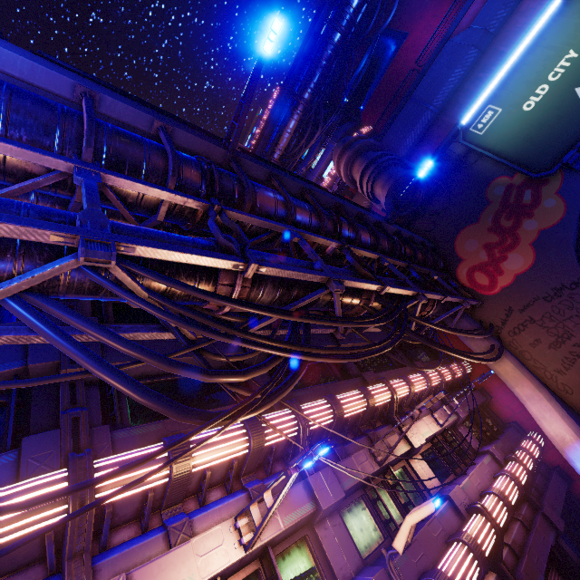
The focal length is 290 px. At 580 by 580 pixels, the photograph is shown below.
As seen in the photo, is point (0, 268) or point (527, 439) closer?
point (0, 268)

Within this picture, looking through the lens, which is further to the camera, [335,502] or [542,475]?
[542,475]

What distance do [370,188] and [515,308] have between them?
10378 millimetres

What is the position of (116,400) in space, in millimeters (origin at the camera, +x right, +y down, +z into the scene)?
(-3969, 2518, 6633)

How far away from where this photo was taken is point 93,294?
15.0ft

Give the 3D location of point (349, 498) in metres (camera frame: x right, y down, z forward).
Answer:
(1.68, 5.92, 8.22)

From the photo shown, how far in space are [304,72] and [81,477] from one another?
1709 inches

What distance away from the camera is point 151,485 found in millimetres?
5359

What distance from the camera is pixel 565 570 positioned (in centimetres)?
1022

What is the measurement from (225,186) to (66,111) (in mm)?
3255

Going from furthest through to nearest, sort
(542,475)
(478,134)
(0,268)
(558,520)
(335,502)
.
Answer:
(478,134) → (542,475) → (558,520) → (335,502) → (0,268)

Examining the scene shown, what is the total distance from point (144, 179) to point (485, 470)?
15.5 meters

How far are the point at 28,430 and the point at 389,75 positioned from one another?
43.1 m

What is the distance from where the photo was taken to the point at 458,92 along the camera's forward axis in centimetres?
2012

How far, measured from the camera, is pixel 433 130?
2117 cm

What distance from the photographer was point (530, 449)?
13812 mm

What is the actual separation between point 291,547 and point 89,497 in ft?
15.4

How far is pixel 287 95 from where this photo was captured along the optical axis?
1511 inches

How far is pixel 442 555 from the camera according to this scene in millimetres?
7703

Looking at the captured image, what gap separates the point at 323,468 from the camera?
774 cm

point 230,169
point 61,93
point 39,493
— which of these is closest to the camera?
point 39,493

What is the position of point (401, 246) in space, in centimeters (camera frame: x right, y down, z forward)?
(529, -204, 1372)

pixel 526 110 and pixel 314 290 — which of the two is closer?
pixel 314 290
